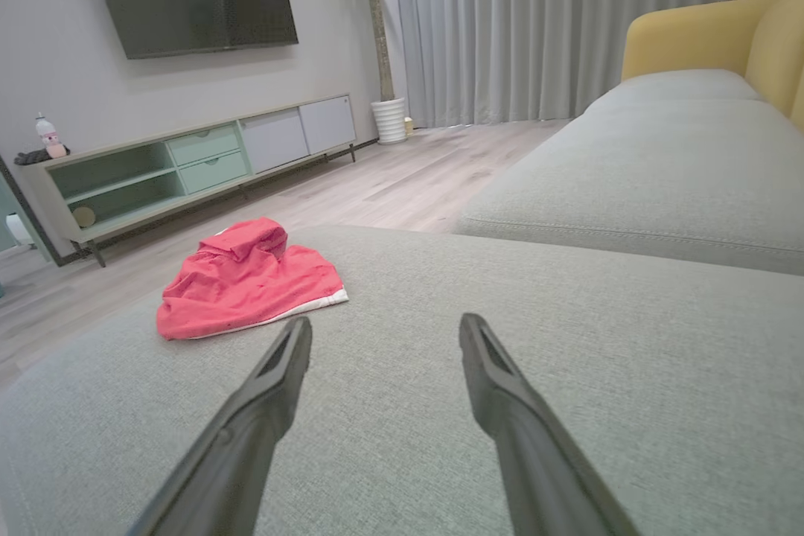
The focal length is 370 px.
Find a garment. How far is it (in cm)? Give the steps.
Pixel: (251, 281)
Endpoints: (163, 298), (319, 254)
Size in the image = √((319 − 163)² + (298 − 254)²) = 162 px
Physical size ≈ 17.1 cm
Distance = focal length × physical size ÷ size in the image = 370 × 17.1 ÷ 162 = 39.1 cm
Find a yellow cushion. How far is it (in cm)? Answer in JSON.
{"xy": [778, 56], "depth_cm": 116.5}
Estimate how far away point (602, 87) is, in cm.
295.7
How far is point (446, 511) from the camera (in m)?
0.170
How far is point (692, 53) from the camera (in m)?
1.932
